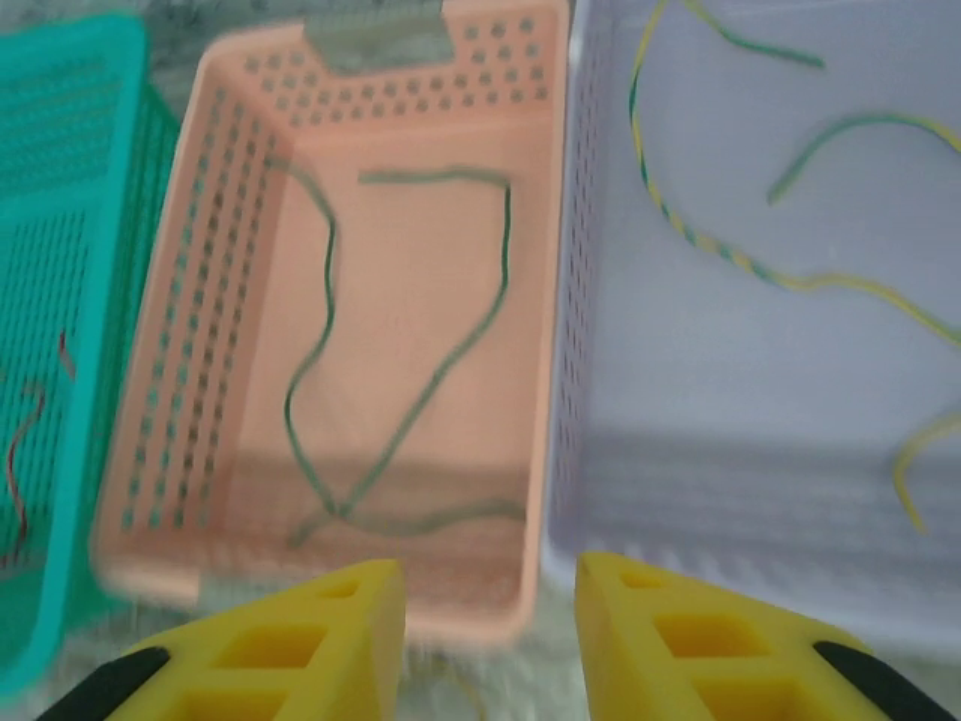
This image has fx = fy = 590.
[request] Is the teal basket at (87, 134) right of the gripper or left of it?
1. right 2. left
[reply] 2. left
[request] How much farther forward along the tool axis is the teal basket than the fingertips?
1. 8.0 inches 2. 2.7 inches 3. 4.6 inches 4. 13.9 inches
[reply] 4. 13.9 inches
